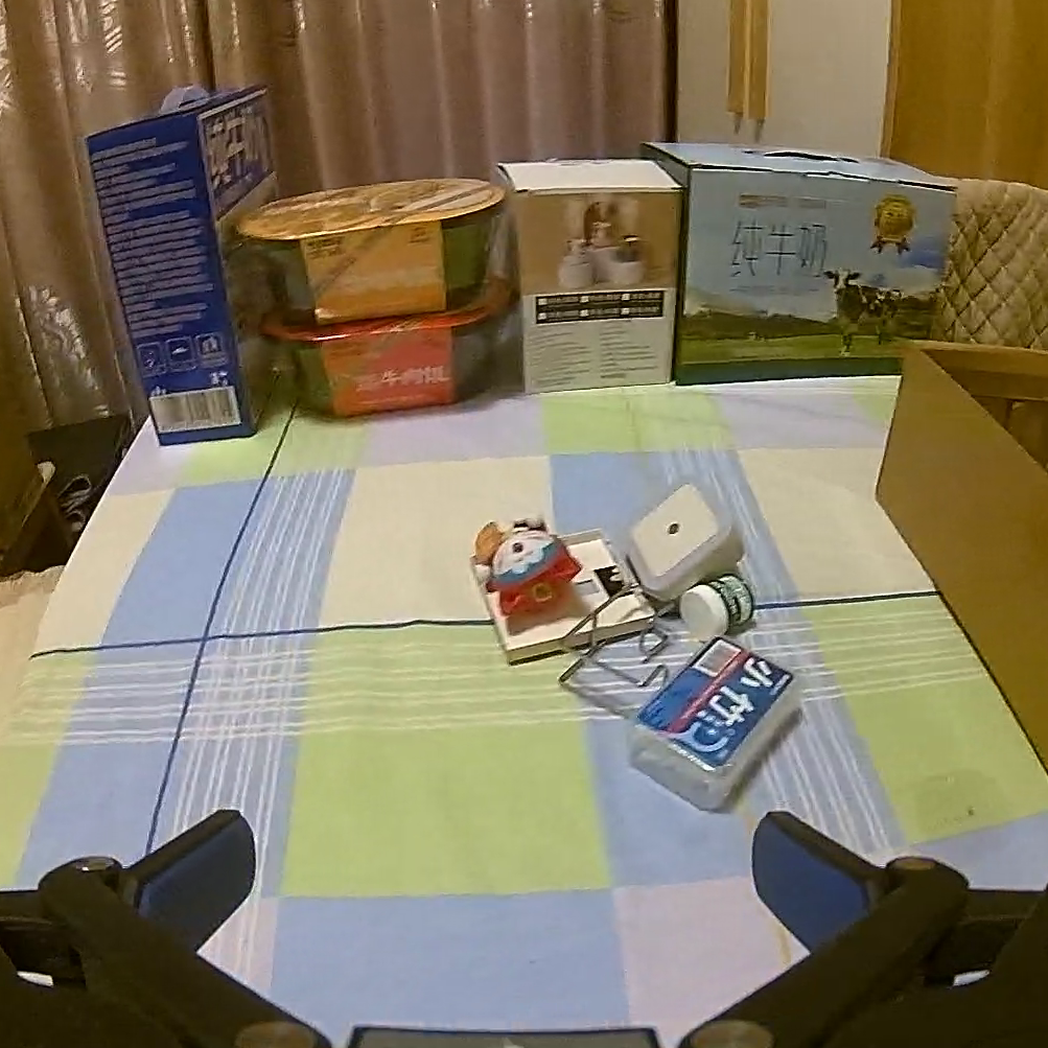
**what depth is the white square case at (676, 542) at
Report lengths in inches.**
17.2 in

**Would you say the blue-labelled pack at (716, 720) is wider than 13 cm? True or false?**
false

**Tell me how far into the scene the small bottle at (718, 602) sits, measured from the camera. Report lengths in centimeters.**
41.8 cm

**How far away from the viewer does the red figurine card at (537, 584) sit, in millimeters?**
424 mm

